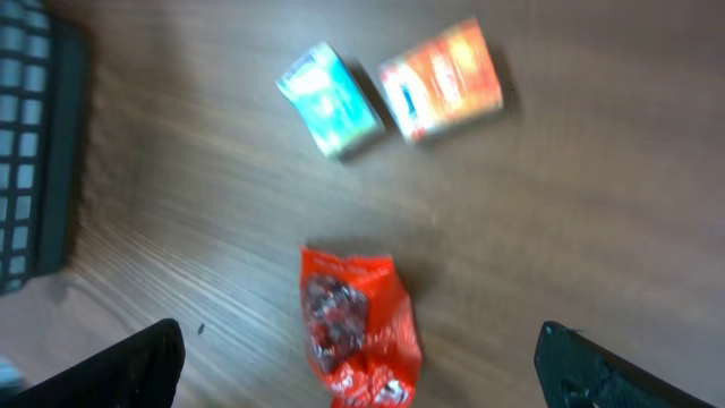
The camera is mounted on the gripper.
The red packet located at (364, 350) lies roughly 0.201 meters from the fingertips.
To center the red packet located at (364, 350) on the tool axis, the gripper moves 0.003 meters to the right and 0.148 meters down.
